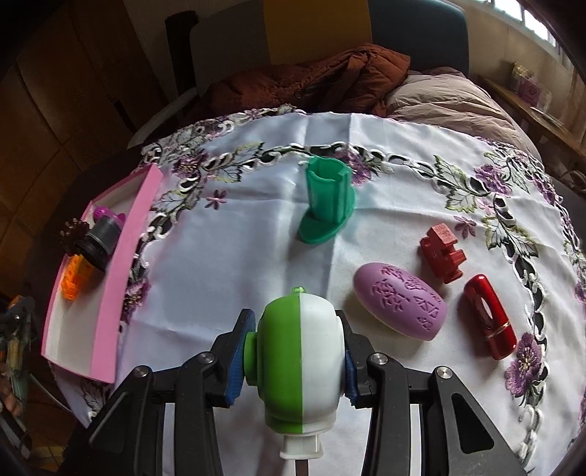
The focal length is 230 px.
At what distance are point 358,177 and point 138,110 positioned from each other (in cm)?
138.8

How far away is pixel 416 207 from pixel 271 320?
184 mm

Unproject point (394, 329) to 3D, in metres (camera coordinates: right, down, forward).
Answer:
(0.070, 0.050, 0.136)

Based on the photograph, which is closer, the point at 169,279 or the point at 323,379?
the point at 323,379

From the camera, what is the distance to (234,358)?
82mm

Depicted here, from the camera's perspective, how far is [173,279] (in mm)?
195

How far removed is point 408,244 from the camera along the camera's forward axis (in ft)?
0.586

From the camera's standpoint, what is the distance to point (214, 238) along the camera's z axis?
21.1 cm

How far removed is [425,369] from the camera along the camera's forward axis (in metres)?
0.126

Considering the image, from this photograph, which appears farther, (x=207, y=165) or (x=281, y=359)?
(x=207, y=165)

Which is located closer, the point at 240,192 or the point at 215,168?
the point at 240,192

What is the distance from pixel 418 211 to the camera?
193mm

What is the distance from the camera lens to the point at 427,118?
0.336 m

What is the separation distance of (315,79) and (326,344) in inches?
24.33

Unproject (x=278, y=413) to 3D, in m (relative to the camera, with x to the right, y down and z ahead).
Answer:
(-0.005, 0.064, 0.075)

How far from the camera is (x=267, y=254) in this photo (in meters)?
0.193

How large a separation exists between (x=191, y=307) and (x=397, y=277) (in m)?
0.164
